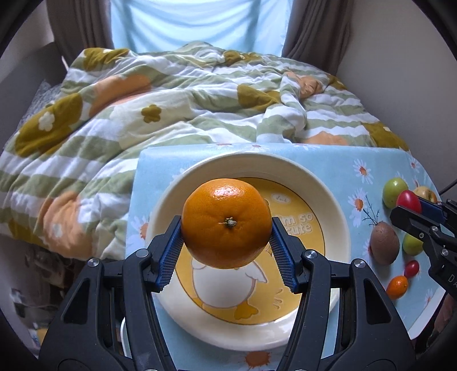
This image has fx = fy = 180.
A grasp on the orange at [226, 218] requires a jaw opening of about 5.3 cm.
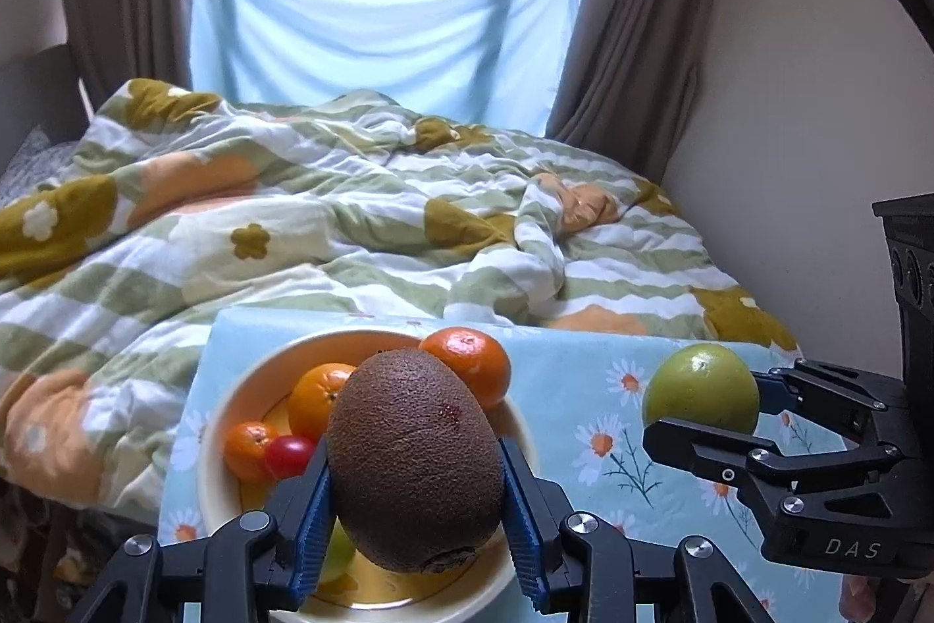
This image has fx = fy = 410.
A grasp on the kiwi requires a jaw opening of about 4.5 cm.
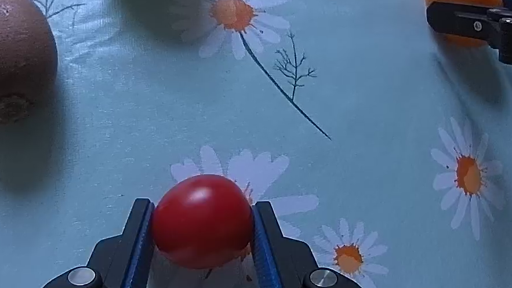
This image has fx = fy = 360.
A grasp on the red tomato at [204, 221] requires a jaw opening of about 3.2 cm.
